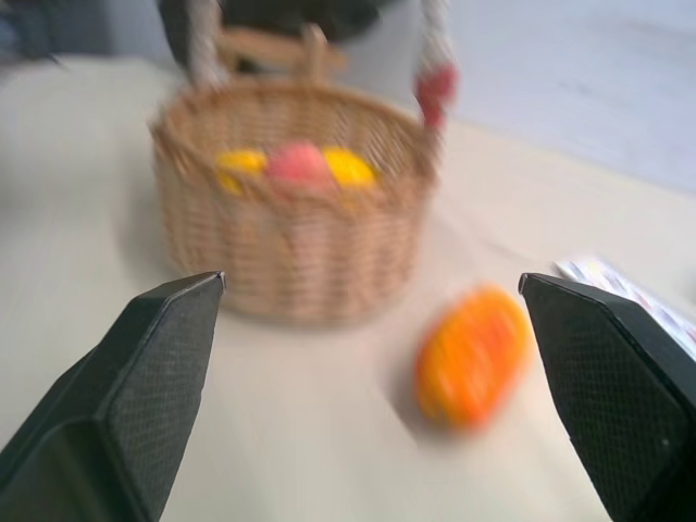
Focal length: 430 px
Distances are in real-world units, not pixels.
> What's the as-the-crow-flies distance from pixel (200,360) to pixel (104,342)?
1.0 inches
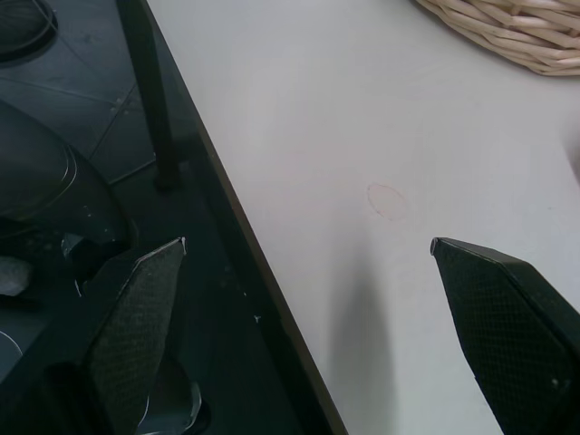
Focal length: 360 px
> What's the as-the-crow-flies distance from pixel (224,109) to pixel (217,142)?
0.9 inches
